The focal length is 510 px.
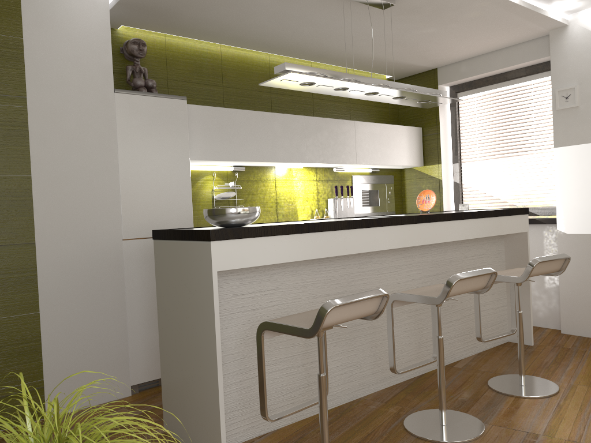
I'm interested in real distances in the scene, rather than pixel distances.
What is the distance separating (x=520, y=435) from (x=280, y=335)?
1331 mm

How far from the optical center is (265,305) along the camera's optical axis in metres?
2.79

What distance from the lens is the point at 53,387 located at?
3180mm

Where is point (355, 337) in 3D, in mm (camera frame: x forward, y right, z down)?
(3222, 380, 732)

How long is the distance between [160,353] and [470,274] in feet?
5.66

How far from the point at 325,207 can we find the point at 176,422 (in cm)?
293

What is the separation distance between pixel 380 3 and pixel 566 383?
2840 mm

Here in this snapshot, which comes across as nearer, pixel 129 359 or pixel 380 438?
pixel 380 438

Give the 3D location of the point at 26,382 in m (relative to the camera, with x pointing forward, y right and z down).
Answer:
(3.08, -1.62, 0.97)

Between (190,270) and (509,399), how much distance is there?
2.07m

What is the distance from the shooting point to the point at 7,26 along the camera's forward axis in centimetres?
305

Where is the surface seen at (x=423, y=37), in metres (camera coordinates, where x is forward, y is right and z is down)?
(4.49, 1.12, -1.61)

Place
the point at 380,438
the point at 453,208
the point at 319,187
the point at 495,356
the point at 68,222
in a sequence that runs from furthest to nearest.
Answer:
the point at 453,208 → the point at 319,187 → the point at 495,356 → the point at 68,222 → the point at 380,438

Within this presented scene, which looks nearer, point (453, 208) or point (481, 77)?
point (481, 77)

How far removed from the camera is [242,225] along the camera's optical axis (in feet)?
9.07

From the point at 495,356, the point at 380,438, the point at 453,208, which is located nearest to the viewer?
the point at 380,438

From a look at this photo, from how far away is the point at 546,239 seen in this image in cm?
471

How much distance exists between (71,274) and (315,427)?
5.84ft

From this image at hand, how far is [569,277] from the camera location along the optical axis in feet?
14.6

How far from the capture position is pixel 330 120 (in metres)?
4.85

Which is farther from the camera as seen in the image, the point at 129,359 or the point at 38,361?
the point at 129,359

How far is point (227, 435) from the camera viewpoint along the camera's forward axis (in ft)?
8.63

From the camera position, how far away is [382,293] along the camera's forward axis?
213cm
